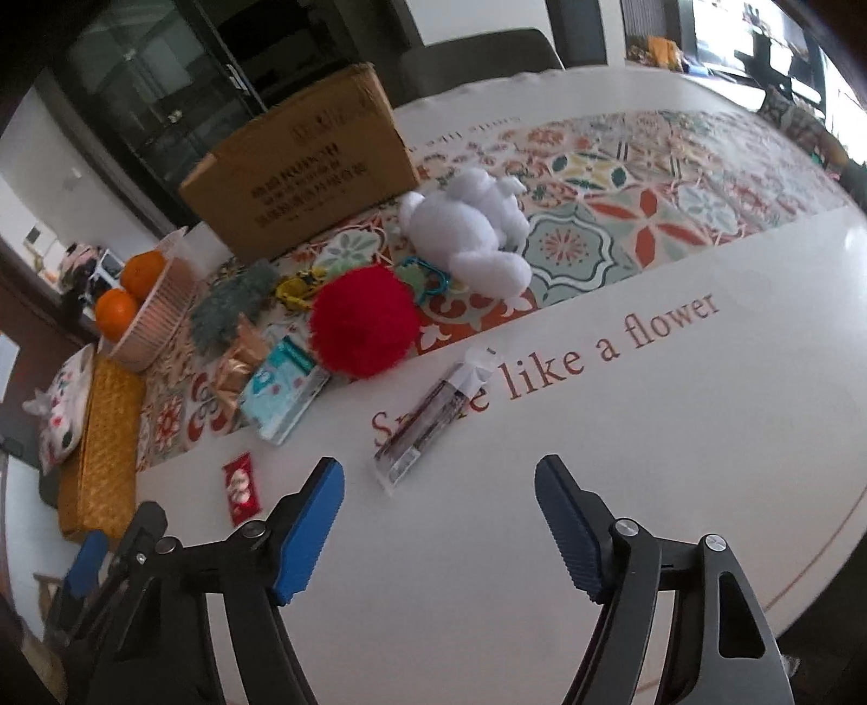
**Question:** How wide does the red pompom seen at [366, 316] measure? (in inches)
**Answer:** I'd put it at 3 in.

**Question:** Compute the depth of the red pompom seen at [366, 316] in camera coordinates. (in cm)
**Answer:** I'd estimate 21 cm.

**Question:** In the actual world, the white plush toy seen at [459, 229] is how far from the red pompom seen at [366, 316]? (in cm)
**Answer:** Roughly 9 cm in a straight line.

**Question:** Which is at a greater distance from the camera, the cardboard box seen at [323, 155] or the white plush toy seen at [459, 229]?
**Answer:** The cardboard box is further.

